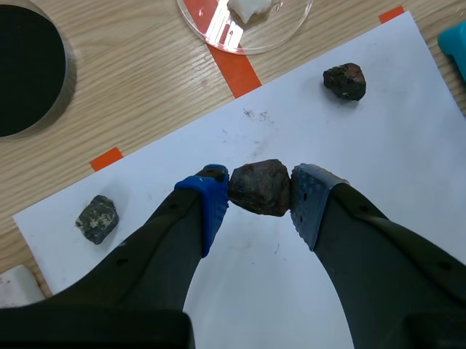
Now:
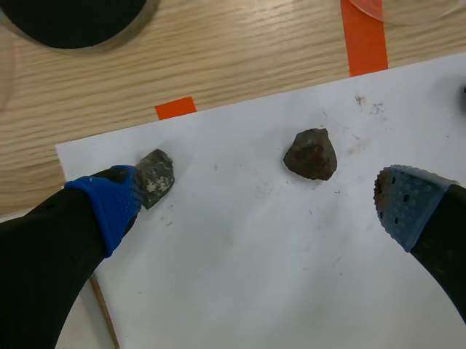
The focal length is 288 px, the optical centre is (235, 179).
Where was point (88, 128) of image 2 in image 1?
[38, 194]
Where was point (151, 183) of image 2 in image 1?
[93, 220]
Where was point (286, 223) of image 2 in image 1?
[222, 227]
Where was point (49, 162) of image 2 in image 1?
[10, 232]
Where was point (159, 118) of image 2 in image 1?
[95, 170]
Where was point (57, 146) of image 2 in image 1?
[14, 216]
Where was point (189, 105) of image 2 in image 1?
[116, 153]
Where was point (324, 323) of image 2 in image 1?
[285, 308]
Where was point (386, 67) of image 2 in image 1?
[260, 84]
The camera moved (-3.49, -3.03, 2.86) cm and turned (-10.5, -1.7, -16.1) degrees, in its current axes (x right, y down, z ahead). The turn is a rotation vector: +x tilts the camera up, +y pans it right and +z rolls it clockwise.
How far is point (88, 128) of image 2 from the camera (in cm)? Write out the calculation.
Same point in image 1: (38, 194)
Lens distortion: small
With the camera's turn undone = (38, 194) rotated by (10.5, 1.7, 16.1) degrees = (57, 87)
Disparity in y = 87 - 128 = -41 px
Pixels from centre = 87 - 179 = -92 px
Depth = (focal length · move down - pixels from centre · move ahead) / disparity = (288 · (-3.03) - (-92) · 2.86) / (-41) = (-872.64 - (-263.12)) / (-41) = -609.52 / (-41) = 14.9 cm
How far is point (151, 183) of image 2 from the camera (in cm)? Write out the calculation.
Same point in image 1: (93, 220)
Lens distortion: small
With the camera's turn undone = (93, 220) rotated by (10.5, 1.7, 16.1) degrees = (105, 128)
Disparity in y = 128 - 183 = -55 px
Pixels from centre = 128 - 179 = -51 px
Depth = (focal length · move down - pixels from centre · move ahead) / disparity = (288 · (-3.03) - (-51) · 2.86) / (-55) = (-872.64 - (-145.86)) / (-55) = -726.78 / (-55) = 13.2 cm
